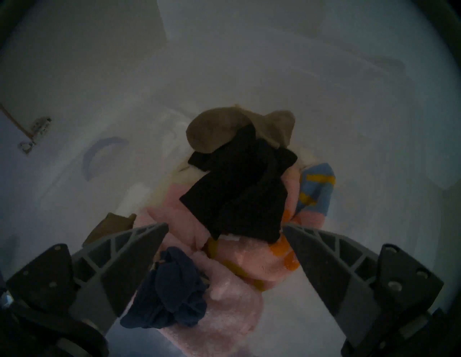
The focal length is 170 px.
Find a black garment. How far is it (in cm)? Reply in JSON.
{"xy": [239, 198], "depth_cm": 21.2}
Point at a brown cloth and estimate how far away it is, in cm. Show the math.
Location: (215, 127)
Edge pixels: (186, 132), (294, 124)
Size in the image = sqrt((294 - 186)**2 + (132 - 124)**2) = 108 px
Actual size ~ 17.5 cm
Distance from the camera = focal length * actual size / size in the image = 170 * 17.5 / 108 = 27.5 cm
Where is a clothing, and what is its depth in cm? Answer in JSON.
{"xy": [168, 298], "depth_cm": 15.4}
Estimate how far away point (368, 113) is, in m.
0.349
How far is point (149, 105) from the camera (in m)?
0.460
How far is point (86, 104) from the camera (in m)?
0.444
